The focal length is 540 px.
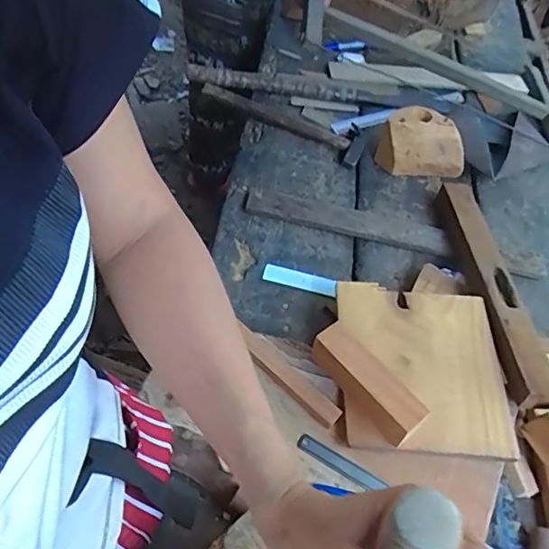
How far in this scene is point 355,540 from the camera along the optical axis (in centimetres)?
25.5

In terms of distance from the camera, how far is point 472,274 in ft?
2.719

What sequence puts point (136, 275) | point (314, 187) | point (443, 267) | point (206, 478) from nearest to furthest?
point (136, 275)
point (206, 478)
point (443, 267)
point (314, 187)

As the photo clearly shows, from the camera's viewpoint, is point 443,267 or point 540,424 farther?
point 443,267

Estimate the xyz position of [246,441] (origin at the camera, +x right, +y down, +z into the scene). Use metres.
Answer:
(-0.016, 0.096, 0.313)

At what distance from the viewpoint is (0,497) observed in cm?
22.2

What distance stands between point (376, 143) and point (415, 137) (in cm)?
8.1

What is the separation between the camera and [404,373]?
71.4 centimetres

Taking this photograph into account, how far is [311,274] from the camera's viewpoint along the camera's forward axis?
84.9 cm

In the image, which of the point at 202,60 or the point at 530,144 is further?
the point at 202,60

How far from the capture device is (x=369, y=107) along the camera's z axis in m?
1.067

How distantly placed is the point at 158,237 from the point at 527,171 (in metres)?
0.903

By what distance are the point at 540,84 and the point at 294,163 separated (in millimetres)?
604

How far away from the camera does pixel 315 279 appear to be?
2.772 feet

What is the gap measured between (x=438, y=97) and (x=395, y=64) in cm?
10.9

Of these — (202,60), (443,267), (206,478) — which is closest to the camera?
(206,478)

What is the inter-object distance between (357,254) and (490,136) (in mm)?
393

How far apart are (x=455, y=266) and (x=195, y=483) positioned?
507 mm

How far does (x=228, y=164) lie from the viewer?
5.566 feet

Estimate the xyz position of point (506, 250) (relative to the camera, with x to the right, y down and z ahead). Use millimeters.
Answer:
(384, -40, 902)

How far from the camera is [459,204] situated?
0.910 metres

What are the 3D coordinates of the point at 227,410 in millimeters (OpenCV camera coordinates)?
(-28, 81, 324)
